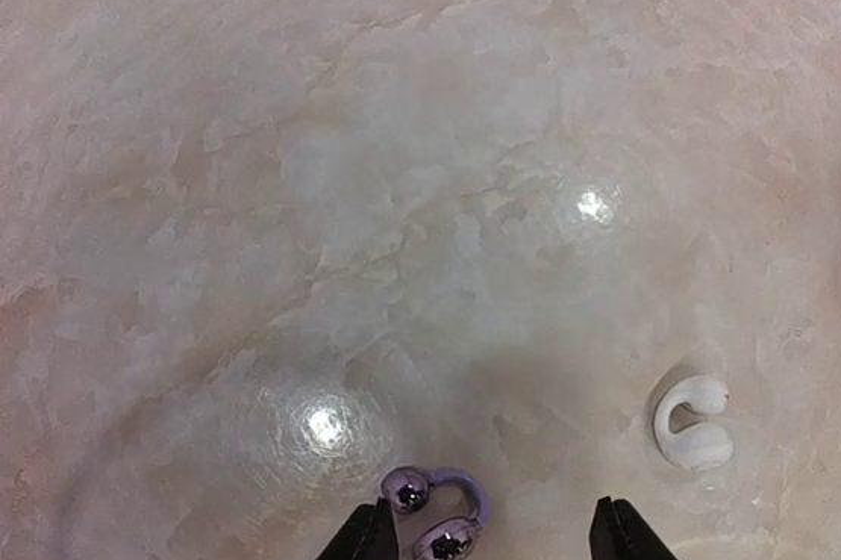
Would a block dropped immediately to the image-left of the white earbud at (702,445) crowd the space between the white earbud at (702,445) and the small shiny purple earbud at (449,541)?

yes

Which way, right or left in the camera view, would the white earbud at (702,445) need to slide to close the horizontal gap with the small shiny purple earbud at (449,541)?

left

